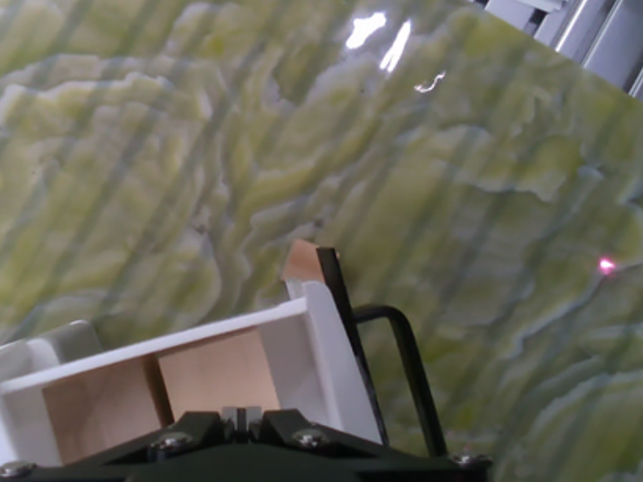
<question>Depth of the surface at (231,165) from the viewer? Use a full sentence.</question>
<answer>From the lens, the surface at (231,165) is about 48.6 centimeters away.</answer>
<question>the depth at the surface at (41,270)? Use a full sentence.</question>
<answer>The surface at (41,270) lies at roughly 47.1 centimeters from the camera.</answer>
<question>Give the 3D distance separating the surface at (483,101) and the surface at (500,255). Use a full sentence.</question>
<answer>The distance of the surface at (483,101) from the surface at (500,255) is about 10.7 centimeters.</answer>
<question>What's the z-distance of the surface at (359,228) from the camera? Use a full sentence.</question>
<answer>The surface at (359,228) lies at roughly 49.4 centimeters from the camera.</answer>
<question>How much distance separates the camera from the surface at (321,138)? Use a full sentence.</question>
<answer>The distance between the camera and the surface at (321,138) comes out to 49.2 centimeters.</answer>
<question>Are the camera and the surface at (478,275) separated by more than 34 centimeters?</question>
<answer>yes</answer>
